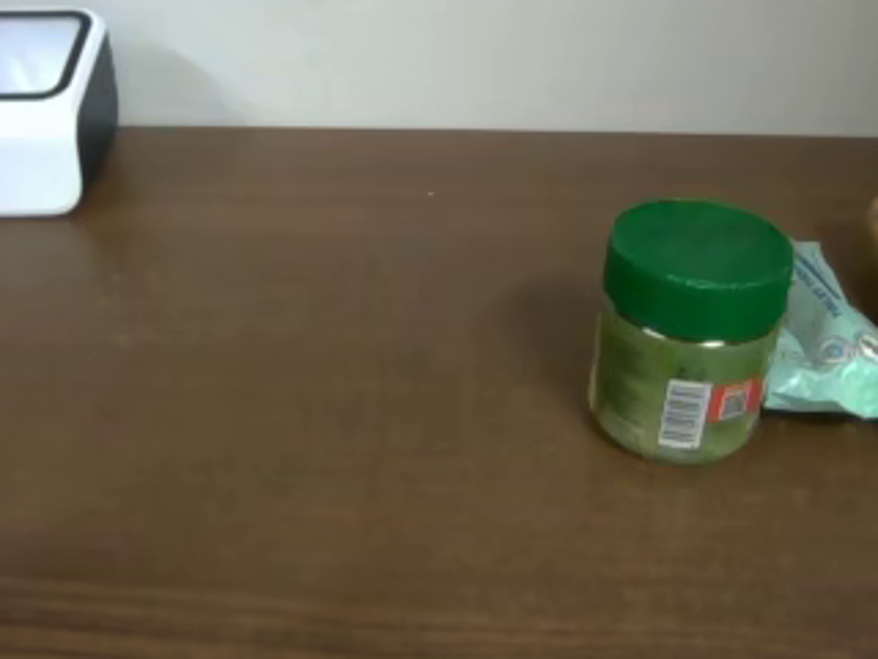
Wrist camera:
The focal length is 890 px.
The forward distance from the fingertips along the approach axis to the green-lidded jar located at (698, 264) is 21 cm.
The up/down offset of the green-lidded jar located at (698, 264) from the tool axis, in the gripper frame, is 7 cm down.
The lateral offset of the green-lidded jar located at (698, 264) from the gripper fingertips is 9 cm to the right.
